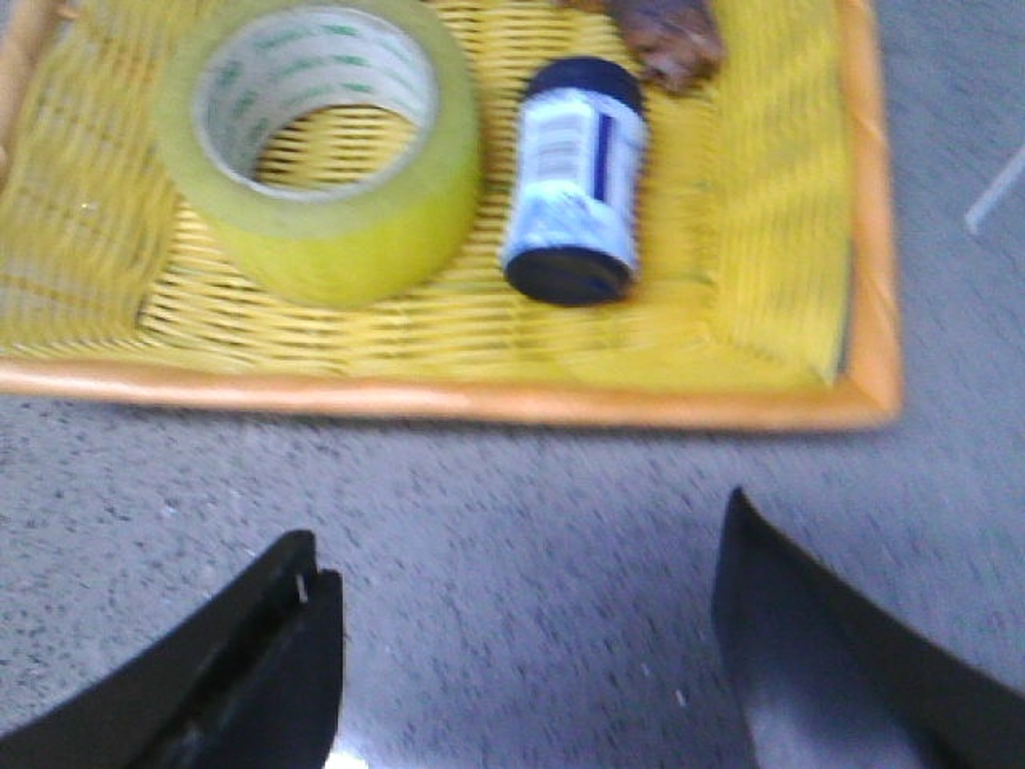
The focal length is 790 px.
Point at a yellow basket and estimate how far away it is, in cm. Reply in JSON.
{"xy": [479, 399], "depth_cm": 22.2}
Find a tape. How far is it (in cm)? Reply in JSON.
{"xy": [330, 151], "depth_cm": 32.7}
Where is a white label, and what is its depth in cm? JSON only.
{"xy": [574, 177], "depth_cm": 26.5}
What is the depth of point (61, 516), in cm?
27.8
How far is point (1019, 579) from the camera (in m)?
0.27
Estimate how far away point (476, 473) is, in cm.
28.3
